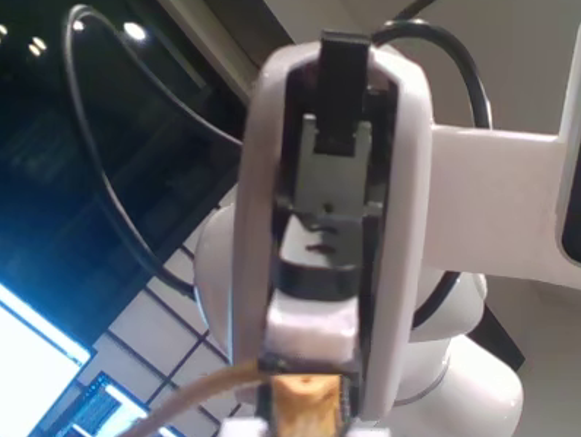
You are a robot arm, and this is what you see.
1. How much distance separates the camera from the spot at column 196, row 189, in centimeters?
390.6cm
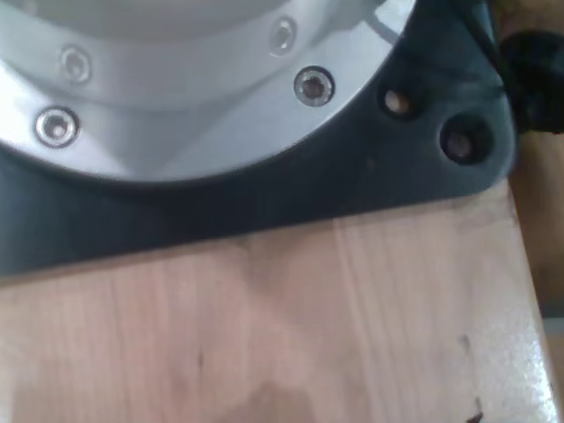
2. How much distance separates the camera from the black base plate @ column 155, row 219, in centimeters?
16.2cm
